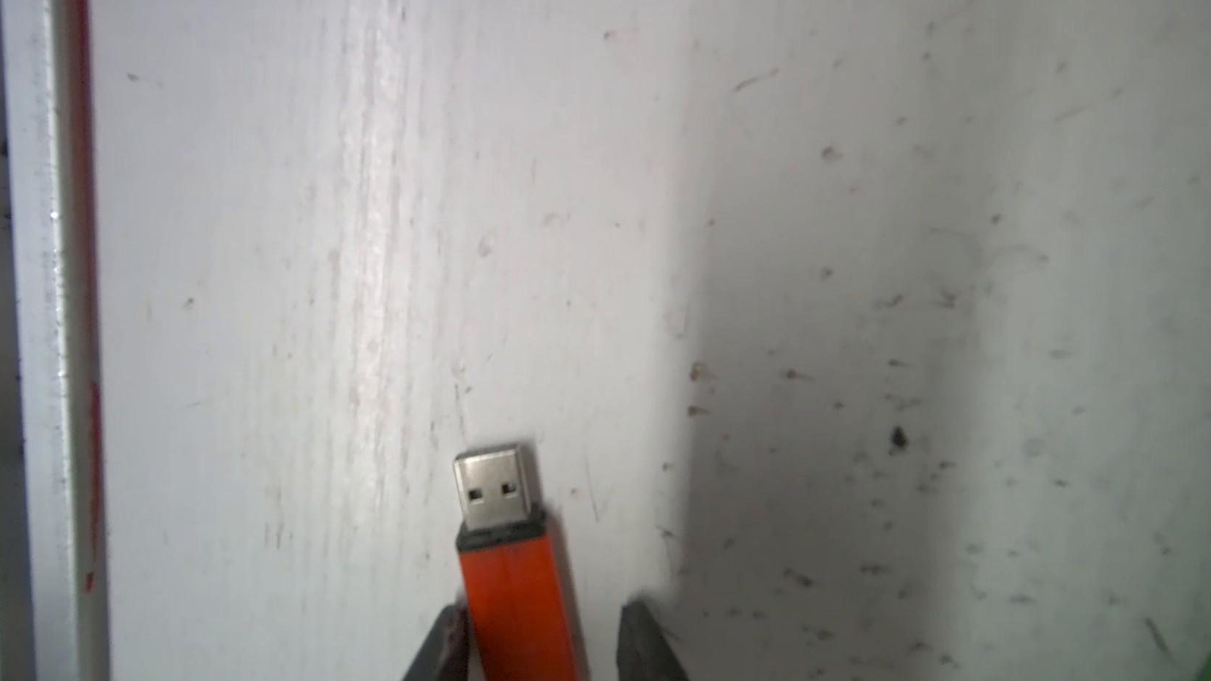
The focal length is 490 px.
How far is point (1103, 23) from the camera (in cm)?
8.0
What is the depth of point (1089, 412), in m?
0.09
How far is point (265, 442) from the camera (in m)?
0.09
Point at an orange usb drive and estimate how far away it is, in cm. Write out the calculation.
Pixel: (505, 545)
Opposite edges: (468, 606), (560, 588)
Span in pixels = √((560 - 468)² + (606 - 588)²) = 94 px
Actual span ≈ 1.7 cm
Distance = focal length · actual span / span in pixels = 490 · 1.7 / 94 = 8.9 cm
